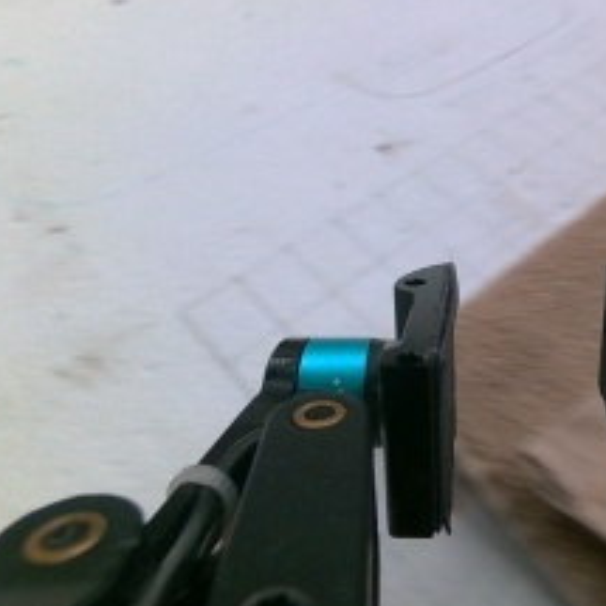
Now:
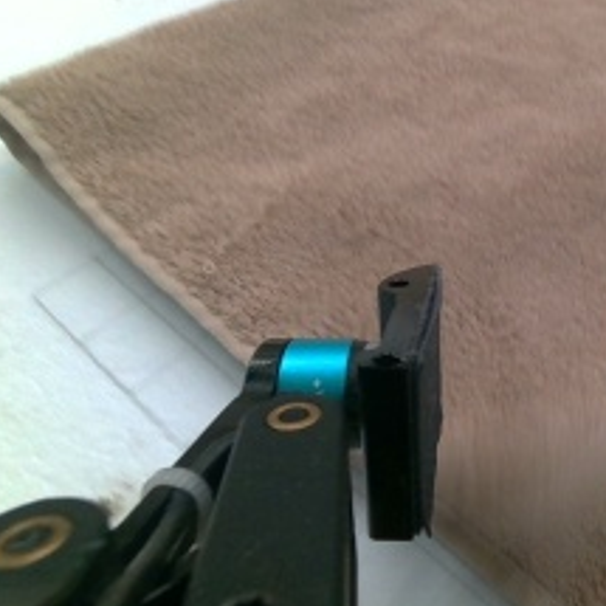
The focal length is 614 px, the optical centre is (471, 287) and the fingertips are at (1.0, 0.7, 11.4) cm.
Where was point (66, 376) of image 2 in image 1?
[213, 396]
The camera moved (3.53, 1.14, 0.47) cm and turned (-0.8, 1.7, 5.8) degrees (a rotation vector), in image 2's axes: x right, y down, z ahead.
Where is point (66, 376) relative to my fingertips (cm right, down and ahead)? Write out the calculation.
In image 1: (213, 396)
Lens distortion: small
With the camera's turn undone = (213, 396) rotated by (0.8, -1.7, -5.8) degrees = (204, 415)
Parallax in x = 204 − 66 = 138 px
Pixels from centre = 204 − 471 = -267 px
Depth = (focal length × move right − pixels from centre × move ahead) ÷ parallax = (614 × 3.53 − (-267) × 0.47) ÷ 138 = (2167.42 − (-125.49)) ÷ 138 = 2292.91 ÷ 138 = 16.6 cm
Right of the camera = (x − centre x) × depth ÷ focal length = (66 − 471) × 16.6 ÷ 614 = -10.9 cm
Down from the camera = (y − centre y) × depth ÷ focal length = (376 − 287) × 16.6 ÷ 614 = 2.4 cm
From the fingertips = (right, down, depth) − fingertips = (-10.9, 2.4, 16.6) − (1.0, 0.7, 11.4) = (-11.9, 1.7, 5.2) cm
Between the fingers? no
